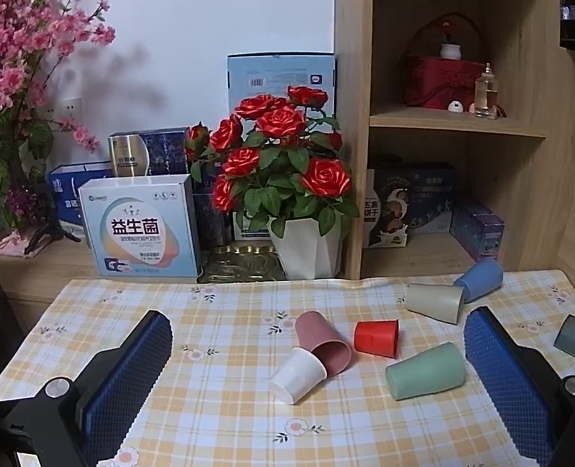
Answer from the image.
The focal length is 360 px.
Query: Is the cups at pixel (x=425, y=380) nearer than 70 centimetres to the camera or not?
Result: yes
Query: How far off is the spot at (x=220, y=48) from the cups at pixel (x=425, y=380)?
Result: about 90.6 centimetres
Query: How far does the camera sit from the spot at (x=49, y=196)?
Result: about 95.4 centimetres
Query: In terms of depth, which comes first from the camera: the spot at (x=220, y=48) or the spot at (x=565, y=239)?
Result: the spot at (x=565, y=239)
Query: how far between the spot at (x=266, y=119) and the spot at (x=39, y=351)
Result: about 60.0 centimetres
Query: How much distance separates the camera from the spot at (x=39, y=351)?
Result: about 54.2 centimetres
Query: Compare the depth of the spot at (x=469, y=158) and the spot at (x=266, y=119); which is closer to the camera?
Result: the spot at (x=266, y=119)
